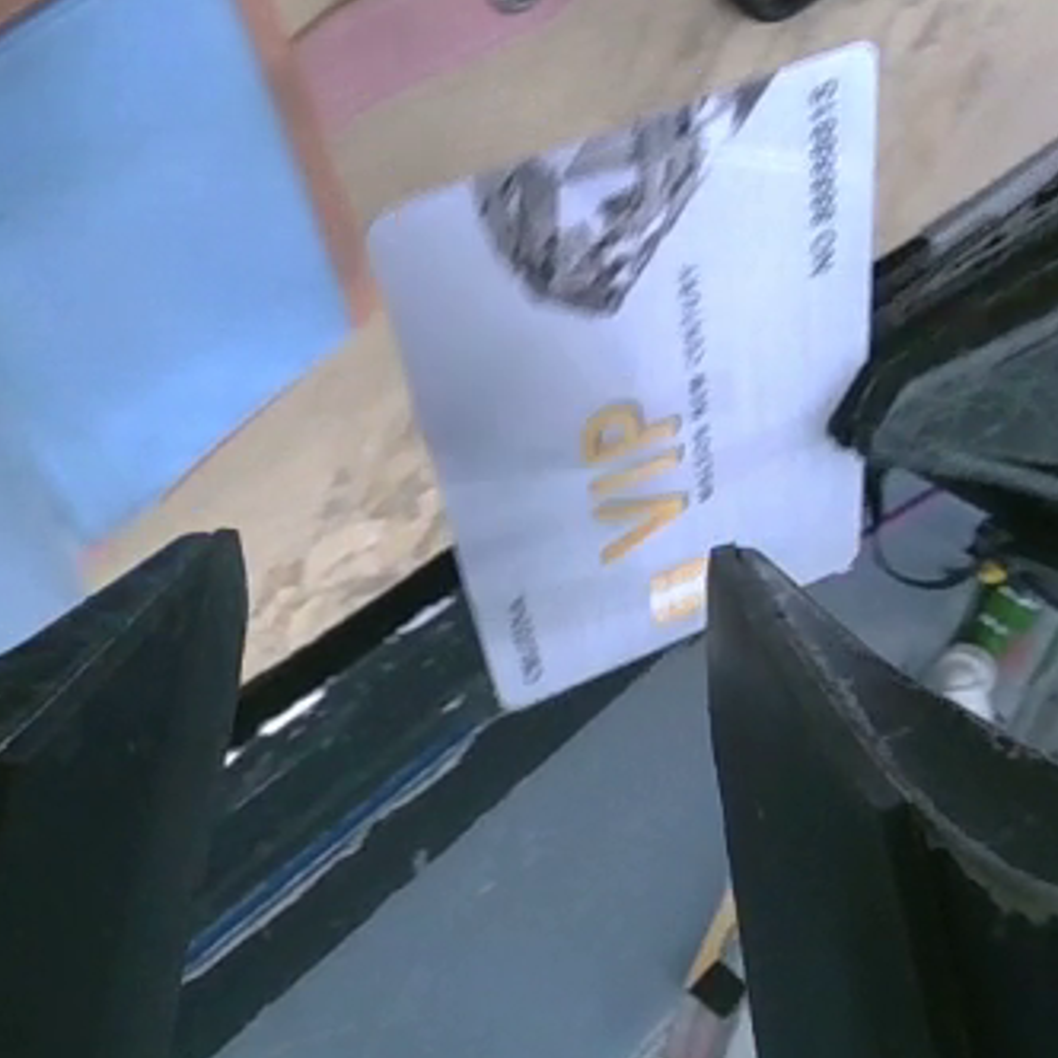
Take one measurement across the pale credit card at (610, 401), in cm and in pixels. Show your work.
True span: about 5.2 cm
Edge pixels: (433, 464), (869, 310)
Apparent span = sqrt((869 - 433)^2 + (464 - 310)^2) = 462 px
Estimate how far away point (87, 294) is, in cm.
21.5
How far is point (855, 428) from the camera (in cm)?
16.6
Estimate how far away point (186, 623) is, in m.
0.117
